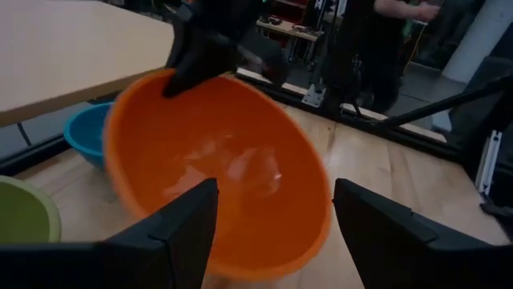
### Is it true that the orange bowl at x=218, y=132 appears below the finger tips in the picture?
No

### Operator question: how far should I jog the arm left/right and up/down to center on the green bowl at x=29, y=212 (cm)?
Left by 22.8cm / down by 8.6cm

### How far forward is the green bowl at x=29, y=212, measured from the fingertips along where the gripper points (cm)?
About 11.1cm

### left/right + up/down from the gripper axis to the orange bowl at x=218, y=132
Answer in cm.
Left by 5.8cm / down by 3.4cm

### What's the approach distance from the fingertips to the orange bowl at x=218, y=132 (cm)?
About 20.0cm

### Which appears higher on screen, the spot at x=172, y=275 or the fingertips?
The fingertips

